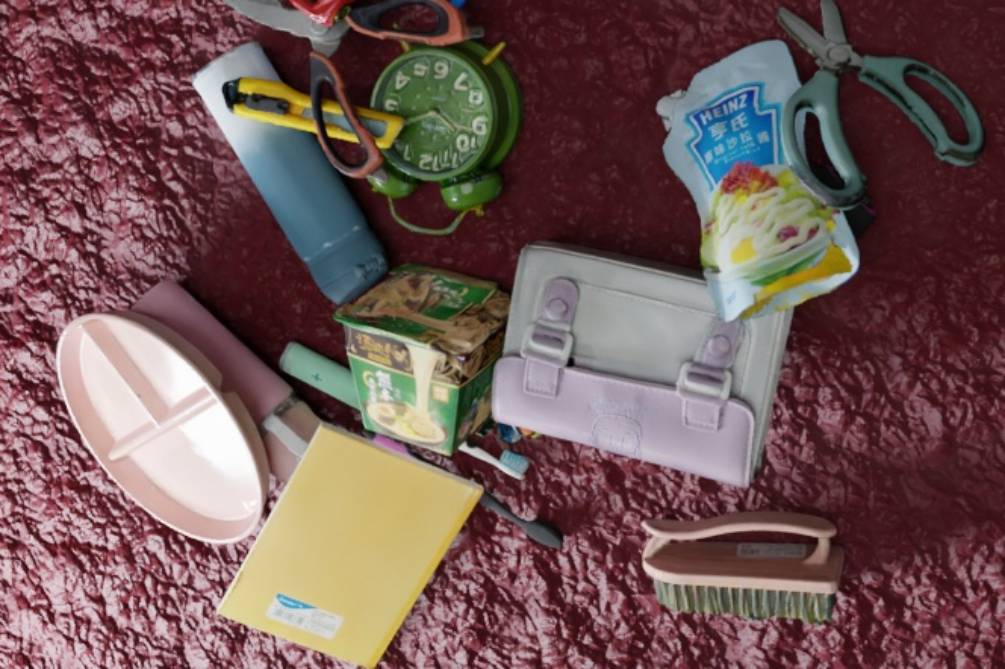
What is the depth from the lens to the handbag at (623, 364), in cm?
101.8
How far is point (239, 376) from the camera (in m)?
1.115
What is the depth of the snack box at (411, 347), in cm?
107.3
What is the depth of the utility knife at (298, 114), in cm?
107.0
